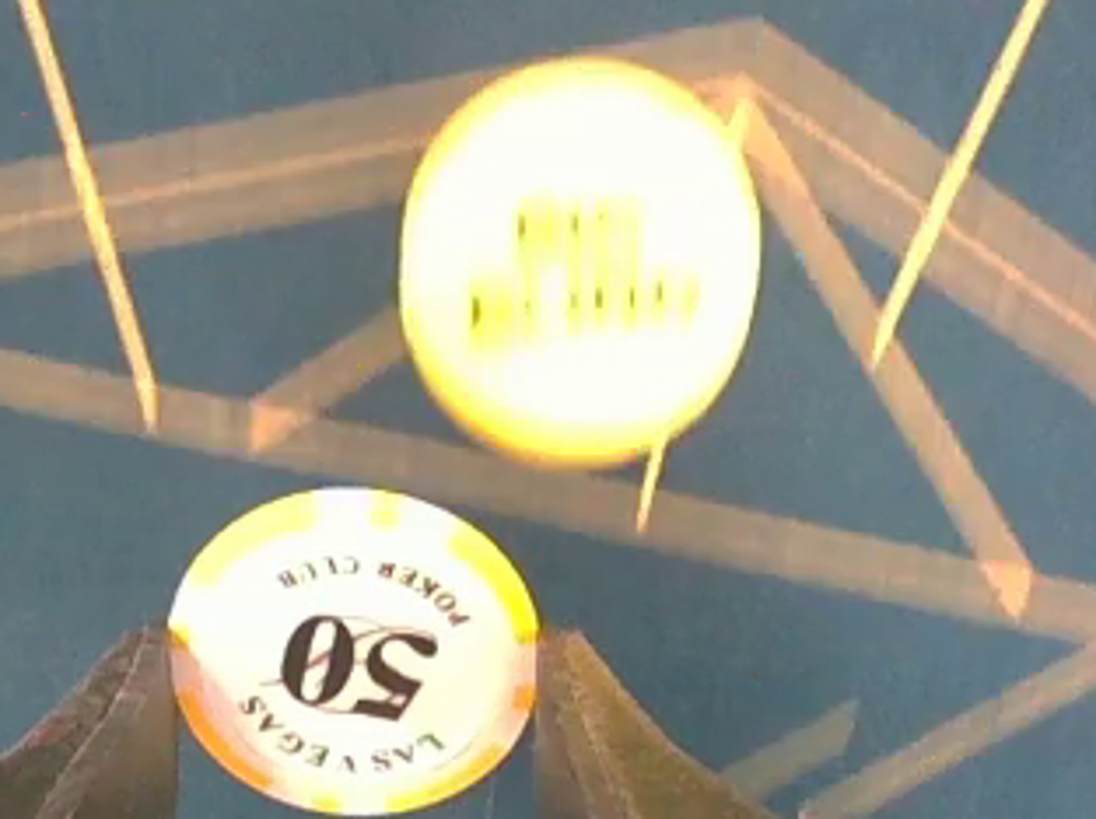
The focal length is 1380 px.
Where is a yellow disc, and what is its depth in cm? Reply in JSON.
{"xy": [579, 257], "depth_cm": 19.8}
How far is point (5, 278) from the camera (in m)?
0.206
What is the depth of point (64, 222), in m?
0.203
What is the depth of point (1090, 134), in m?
0.192
